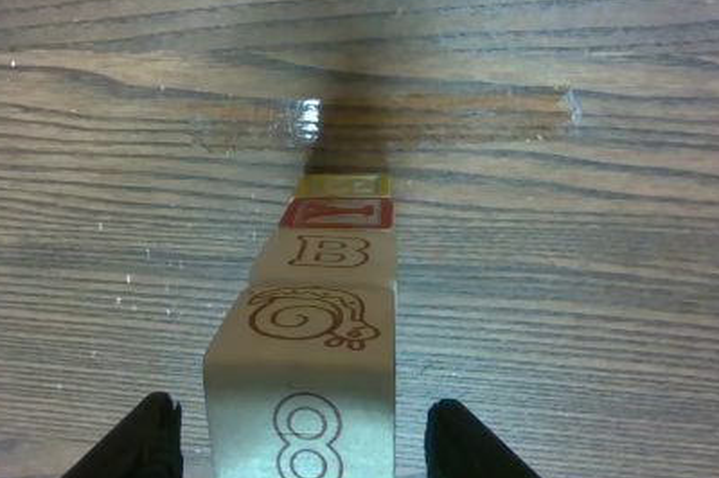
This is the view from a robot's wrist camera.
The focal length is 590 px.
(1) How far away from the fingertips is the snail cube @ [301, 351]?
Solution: The gap is 0.6 in.
